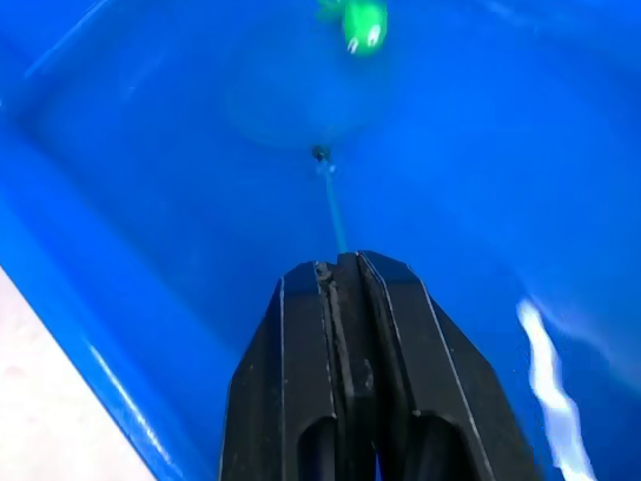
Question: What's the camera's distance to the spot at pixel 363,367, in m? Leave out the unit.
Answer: 0.064

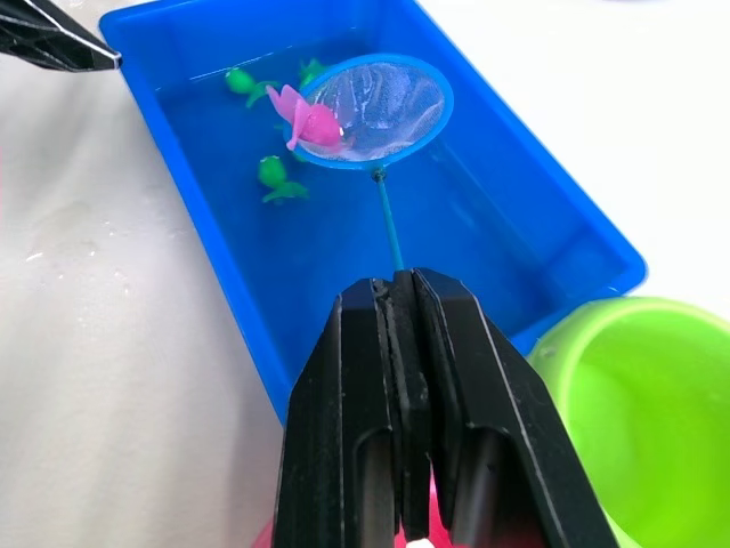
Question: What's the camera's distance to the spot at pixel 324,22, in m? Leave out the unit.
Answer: 0.332

